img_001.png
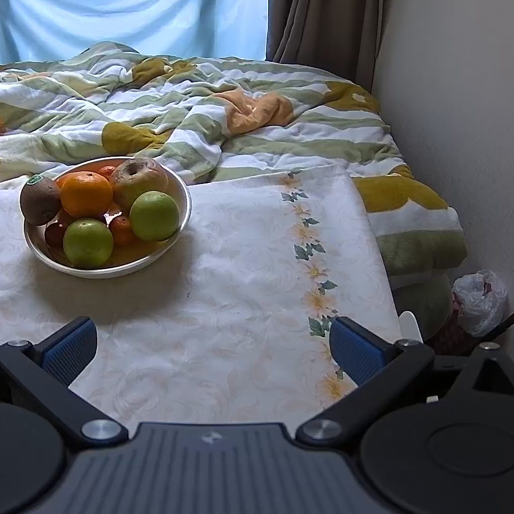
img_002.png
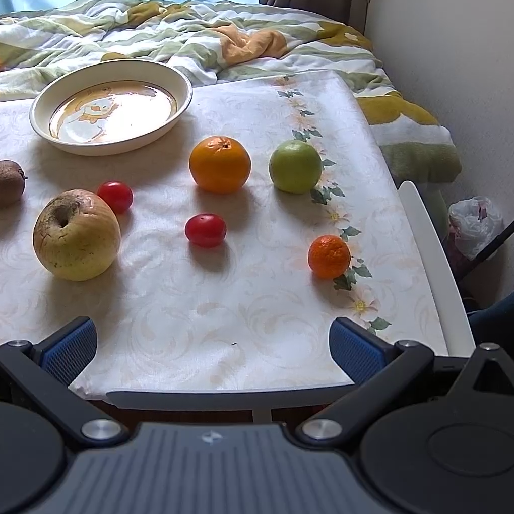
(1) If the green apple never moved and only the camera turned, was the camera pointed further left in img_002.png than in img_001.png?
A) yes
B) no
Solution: A)
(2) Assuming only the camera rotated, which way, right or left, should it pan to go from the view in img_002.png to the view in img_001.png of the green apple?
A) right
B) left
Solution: A)
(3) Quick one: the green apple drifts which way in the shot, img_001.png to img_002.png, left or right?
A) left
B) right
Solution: B)
